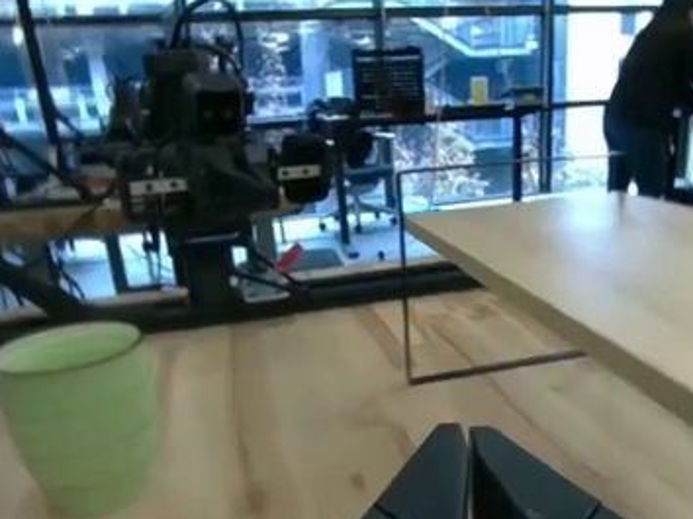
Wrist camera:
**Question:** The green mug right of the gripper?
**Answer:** Nope

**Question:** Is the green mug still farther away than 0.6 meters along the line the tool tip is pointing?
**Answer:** Nope

